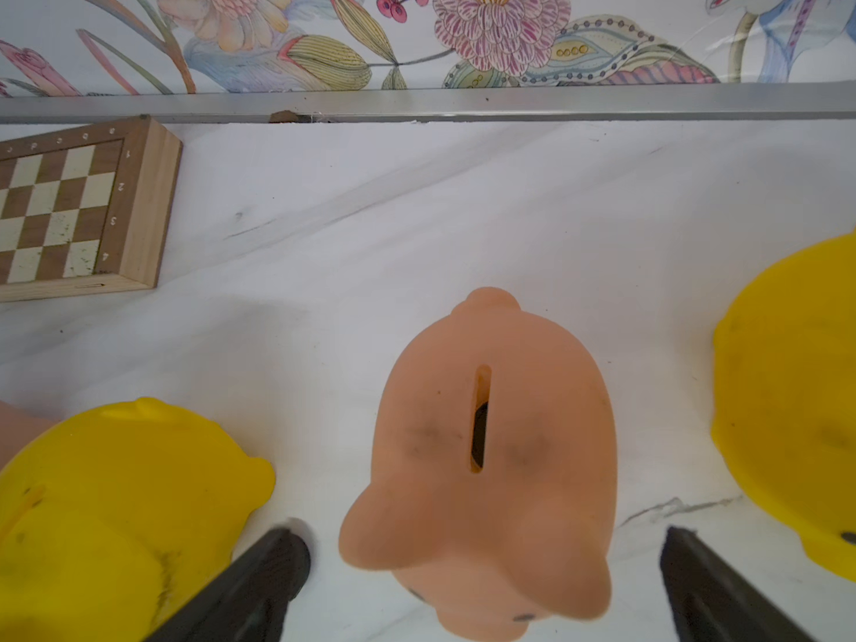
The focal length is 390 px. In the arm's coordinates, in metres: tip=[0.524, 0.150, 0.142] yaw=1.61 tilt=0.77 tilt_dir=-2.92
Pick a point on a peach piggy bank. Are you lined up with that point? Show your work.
Peach piggy bank: pixel (482, 513)
Going straight down, the gripper lands at: (489, 540)
Error right in the image ~ -0.002 m
Error up in the image ~ 0.007 m
Image right, in the arm's axes = (cos(yaw), sin(yaw)) = (cos(1.61), sin(1.61)) = (-0.039, 0.999)
Image up, in the arm's axes = (-sin(yaw), cos(yaw)) = (-0.999, -0.039)
Move = error right * image right + error up * image up = -0.002 * (-0.039, 0.999) + 0.007 * (-0.999, -0.039) = (-0.007, -0.002) m
Goal = tip + move = (0.524, 0.150) + (-0.007, -0.002) = (0.517, 0.148) m
Length of the move = sqrt((-0.007)**2 + (-0.002)**2) = 0.007 m
Lined up (within 0.02 m)? 0.007 < 0.02, so yes
